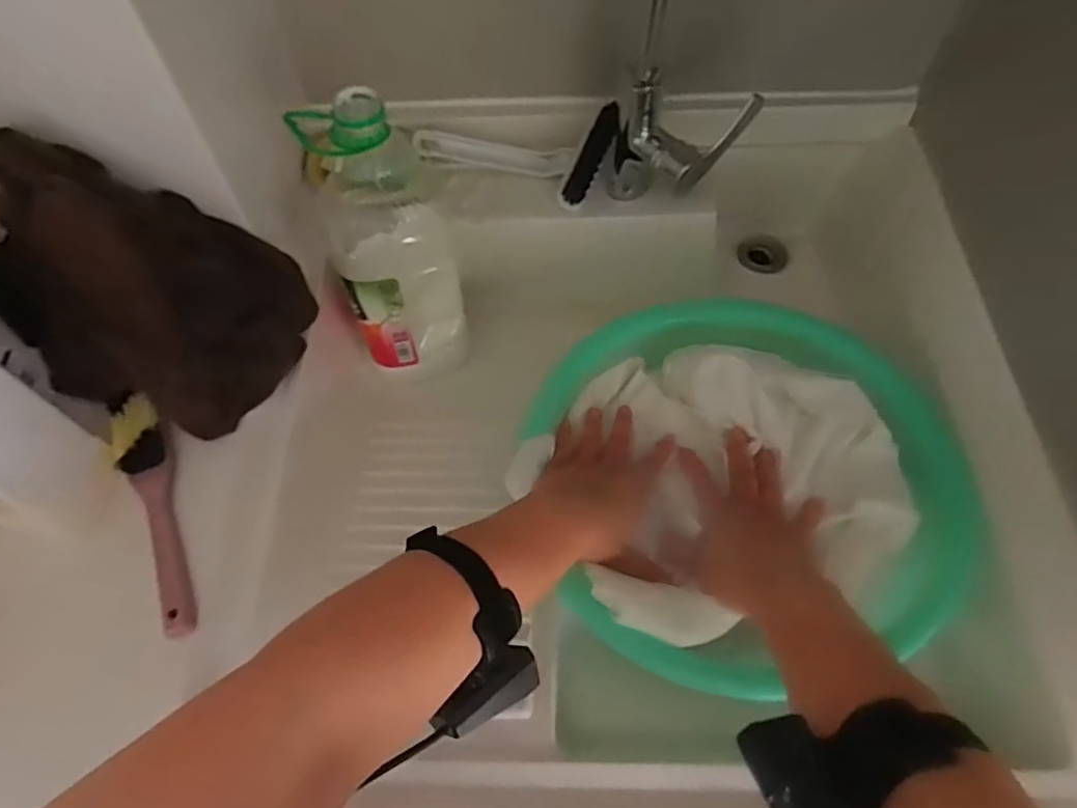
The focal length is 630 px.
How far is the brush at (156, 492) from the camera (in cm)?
49.8
